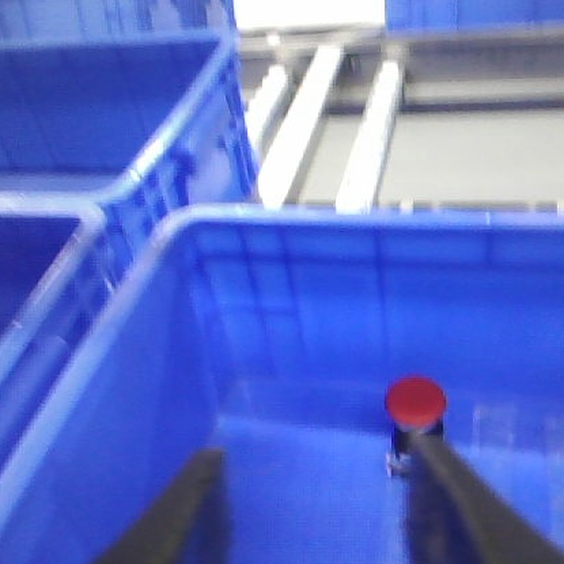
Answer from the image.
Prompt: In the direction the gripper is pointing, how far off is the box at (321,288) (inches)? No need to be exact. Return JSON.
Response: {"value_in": 14}

